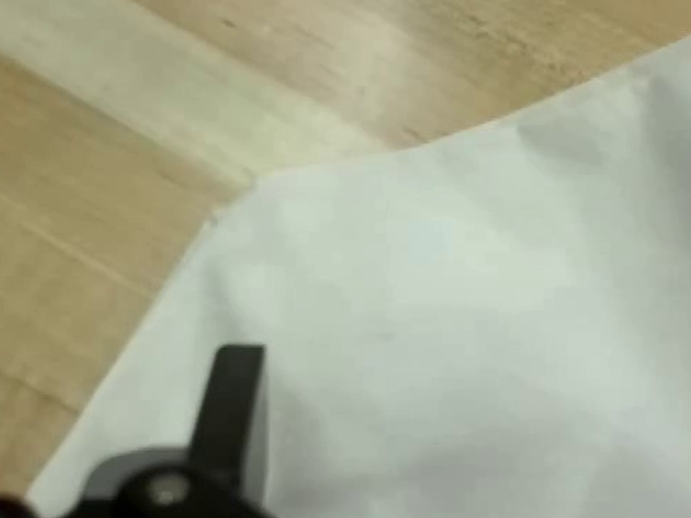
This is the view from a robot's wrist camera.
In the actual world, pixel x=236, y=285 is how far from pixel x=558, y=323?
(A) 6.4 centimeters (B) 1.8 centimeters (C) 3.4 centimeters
(A)
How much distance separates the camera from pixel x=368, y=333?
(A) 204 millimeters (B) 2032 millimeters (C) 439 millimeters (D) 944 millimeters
(A)
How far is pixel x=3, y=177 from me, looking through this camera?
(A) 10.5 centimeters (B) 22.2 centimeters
(B)
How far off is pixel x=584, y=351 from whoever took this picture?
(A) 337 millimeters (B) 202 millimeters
(B)
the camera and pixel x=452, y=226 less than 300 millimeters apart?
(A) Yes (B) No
(A)
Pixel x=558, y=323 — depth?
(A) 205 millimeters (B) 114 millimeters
(A)
